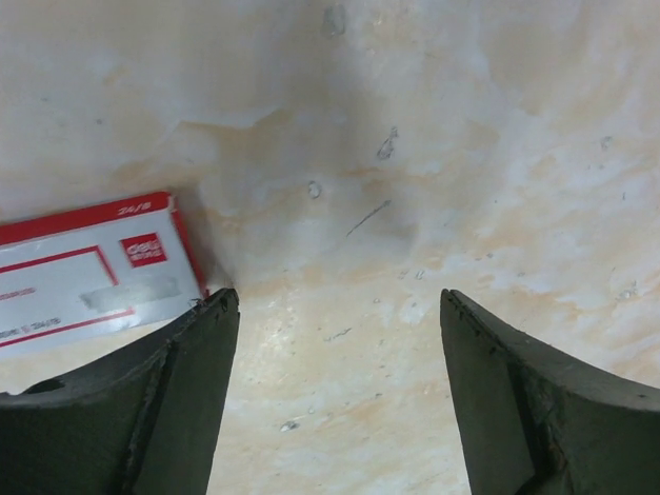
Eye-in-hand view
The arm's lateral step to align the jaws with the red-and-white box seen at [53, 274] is 3.0 inches left.
